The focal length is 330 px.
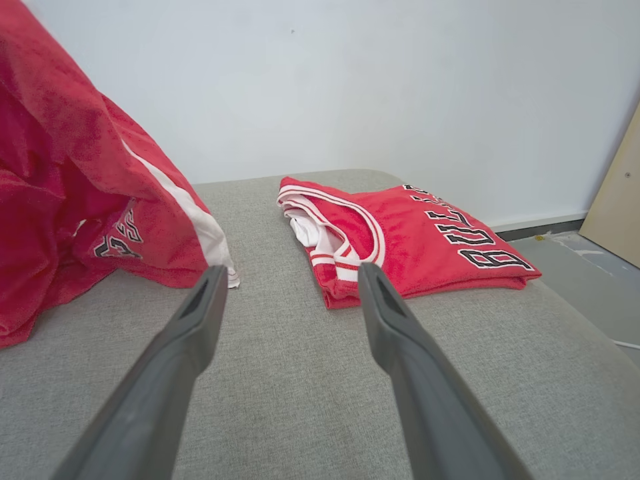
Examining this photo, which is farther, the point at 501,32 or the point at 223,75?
the point at 501,32

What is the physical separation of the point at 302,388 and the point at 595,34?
992 millimetres

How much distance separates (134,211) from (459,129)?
74.7 centimetres

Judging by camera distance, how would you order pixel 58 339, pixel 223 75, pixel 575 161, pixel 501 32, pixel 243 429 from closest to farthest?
pixel 243 429, pixel 58 339, pixel 223 75, pixel 501 32, pixel 575 161

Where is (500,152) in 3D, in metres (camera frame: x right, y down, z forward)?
(0.440, -0.214, 0.829)

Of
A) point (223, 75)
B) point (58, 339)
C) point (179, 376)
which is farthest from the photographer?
point (223, 75)

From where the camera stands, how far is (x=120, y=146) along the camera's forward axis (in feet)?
0.561

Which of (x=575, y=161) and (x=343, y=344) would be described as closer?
(x=343, y=344)

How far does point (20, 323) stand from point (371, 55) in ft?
2.228

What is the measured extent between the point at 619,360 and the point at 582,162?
87.4 cm

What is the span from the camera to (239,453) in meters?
0.170

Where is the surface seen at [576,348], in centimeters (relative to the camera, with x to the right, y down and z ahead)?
(19.4, 8.2, 24.4)

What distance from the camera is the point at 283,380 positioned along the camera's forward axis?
205 millimetres

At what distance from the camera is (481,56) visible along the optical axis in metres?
0.707

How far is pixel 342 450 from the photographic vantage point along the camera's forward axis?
17.6 centimetres

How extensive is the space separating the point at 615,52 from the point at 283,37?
77.6cm

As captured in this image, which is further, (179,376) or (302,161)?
(302,161)

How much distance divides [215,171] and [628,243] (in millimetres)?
1056

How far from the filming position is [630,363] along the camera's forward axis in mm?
248

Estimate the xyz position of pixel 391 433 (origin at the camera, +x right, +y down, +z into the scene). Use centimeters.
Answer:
(4.2, 11.4, 18.4)

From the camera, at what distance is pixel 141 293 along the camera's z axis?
258mm

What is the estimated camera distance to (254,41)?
586 millimetres

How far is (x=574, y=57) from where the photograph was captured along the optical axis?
0.760 metres
